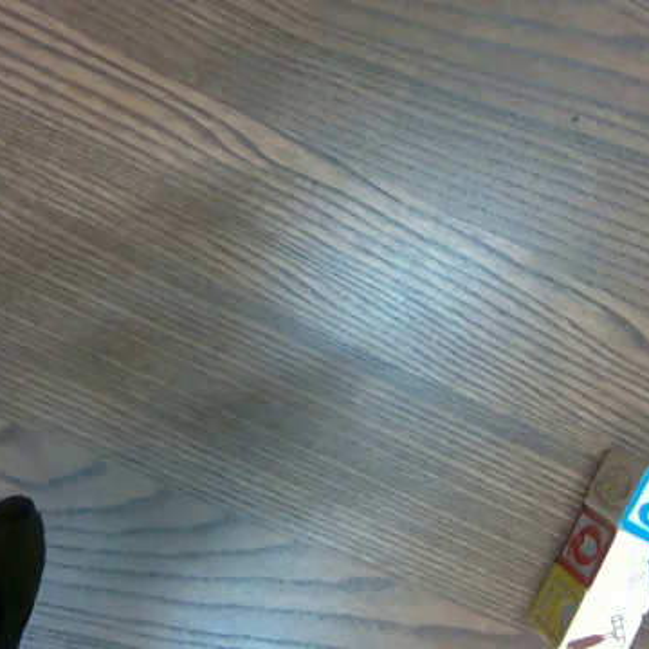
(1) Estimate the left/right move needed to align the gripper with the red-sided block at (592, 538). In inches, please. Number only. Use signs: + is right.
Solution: 4.5
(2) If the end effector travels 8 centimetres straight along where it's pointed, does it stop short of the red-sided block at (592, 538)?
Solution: Yes.
